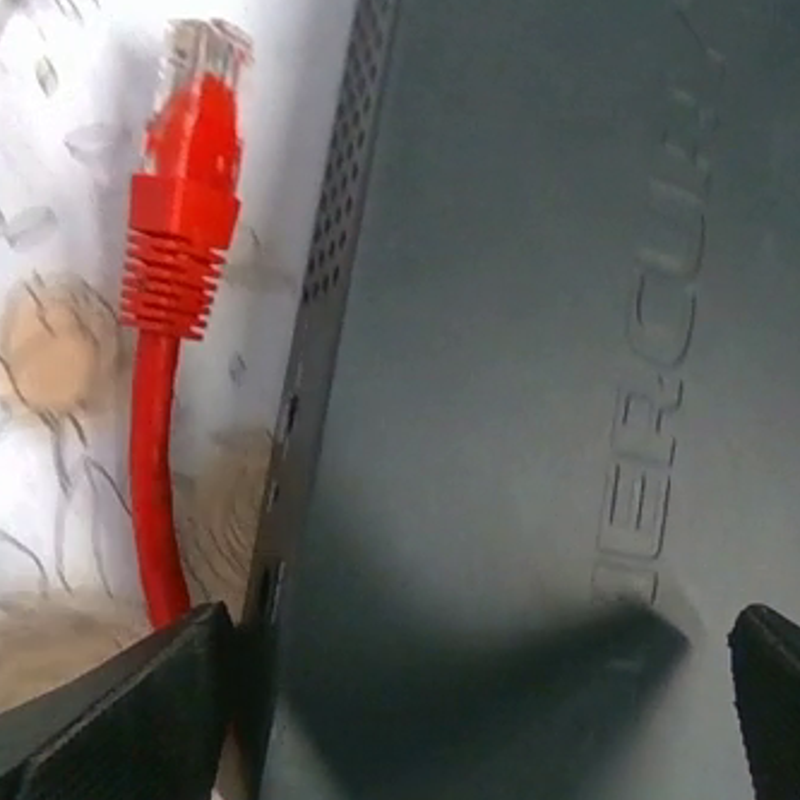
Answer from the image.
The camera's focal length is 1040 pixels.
Input: The length of the red plug seen at <181, 188> is what? A rough figure will do.
Output: 4 cm
Input: How far away does the red plug seen at <181, 188> sit from the point where this was shot? A rough figure will do.
Output: 14 cm
Input: Determine whether the red plug seen at <181, 188> is narrower than 3 cm. Yes or no?
Output: yes
